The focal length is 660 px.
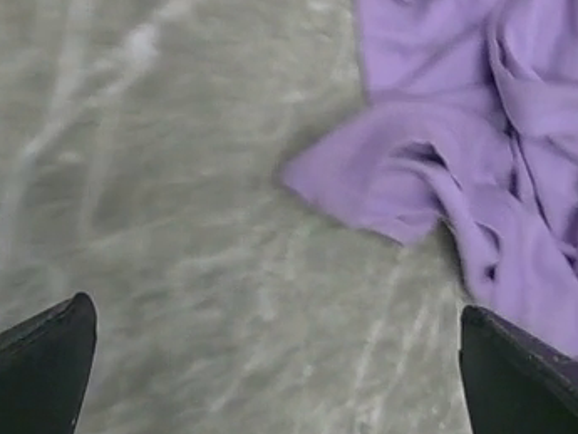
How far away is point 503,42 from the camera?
0.348m

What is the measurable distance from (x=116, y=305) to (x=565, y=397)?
0.227 metres

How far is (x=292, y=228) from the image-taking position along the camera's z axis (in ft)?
1.074

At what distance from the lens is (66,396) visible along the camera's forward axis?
13.1 cm

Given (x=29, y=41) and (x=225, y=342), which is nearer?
(x=29, y=41)

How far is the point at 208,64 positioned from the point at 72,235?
0.310ft

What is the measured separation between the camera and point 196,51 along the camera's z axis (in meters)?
0.289

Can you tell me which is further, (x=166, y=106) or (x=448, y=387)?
(x=448, y=387)

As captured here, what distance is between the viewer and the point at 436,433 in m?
0.404

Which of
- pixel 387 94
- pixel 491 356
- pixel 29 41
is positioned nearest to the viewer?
pixel 491 356

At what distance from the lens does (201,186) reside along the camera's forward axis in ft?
0.981

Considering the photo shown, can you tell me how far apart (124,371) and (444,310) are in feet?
0.641

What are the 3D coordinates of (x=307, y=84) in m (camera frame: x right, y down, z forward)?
(0.009, -0.064, 0.321)

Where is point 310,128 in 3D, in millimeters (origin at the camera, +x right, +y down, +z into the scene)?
(11, -44, 326)

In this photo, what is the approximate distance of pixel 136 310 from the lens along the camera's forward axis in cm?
29.0

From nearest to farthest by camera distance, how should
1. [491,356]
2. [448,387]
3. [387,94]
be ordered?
[491,356]
[387,94]
[448,387]

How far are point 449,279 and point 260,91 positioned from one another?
16.7 cm

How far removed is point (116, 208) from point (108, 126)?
0.113ft

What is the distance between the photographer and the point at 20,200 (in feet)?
0.850

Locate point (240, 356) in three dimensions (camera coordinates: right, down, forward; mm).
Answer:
(-24, 68, 321)

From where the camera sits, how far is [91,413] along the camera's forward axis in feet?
0.935

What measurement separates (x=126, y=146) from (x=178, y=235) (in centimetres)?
4.6

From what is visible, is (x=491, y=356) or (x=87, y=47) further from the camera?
(x=87, y=47)
